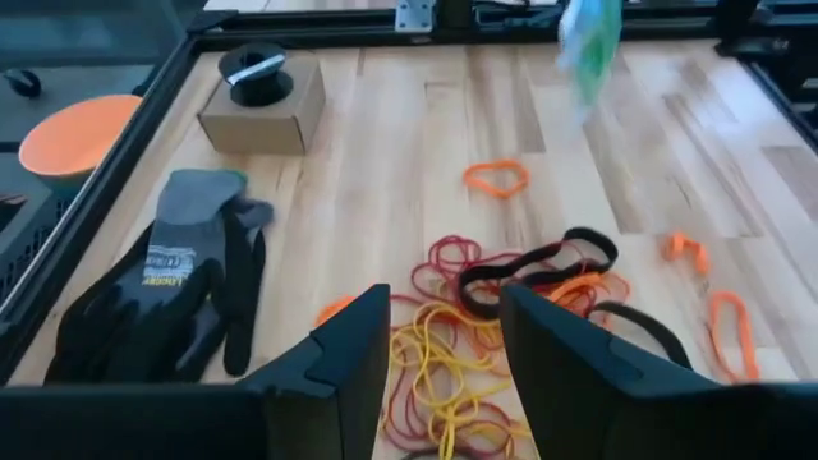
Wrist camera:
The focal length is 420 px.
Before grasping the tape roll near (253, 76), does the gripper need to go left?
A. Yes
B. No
A

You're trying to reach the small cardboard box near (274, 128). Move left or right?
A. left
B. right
A

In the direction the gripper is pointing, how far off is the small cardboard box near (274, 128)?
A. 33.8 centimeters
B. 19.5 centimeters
A

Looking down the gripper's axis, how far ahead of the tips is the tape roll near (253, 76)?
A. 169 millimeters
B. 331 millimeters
B

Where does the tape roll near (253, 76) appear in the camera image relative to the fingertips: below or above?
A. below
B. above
B

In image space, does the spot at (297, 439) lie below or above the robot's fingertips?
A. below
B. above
A

